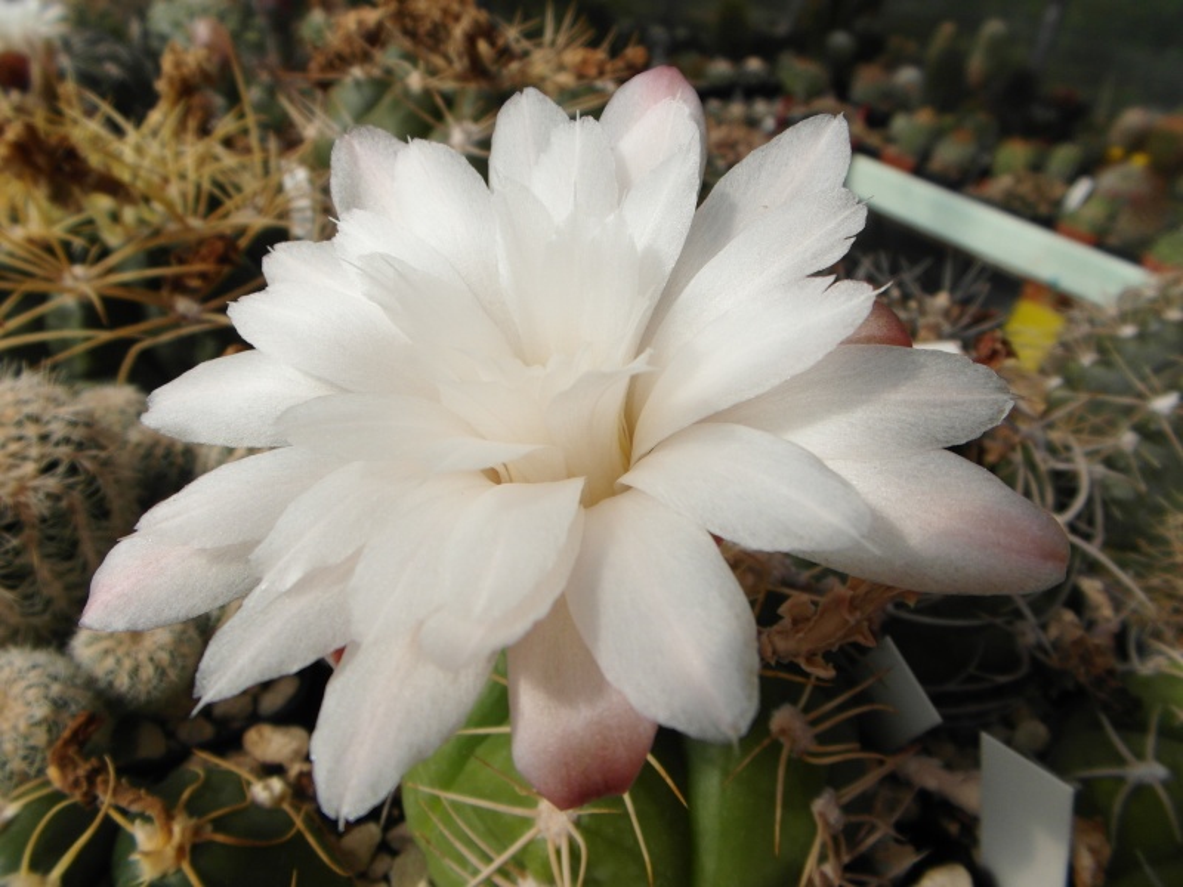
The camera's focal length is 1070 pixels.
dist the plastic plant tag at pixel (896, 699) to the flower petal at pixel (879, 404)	36 mm
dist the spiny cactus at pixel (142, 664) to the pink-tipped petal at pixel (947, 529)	86 mm
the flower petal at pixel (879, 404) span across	8 mm
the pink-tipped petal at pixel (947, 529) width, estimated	9 mm
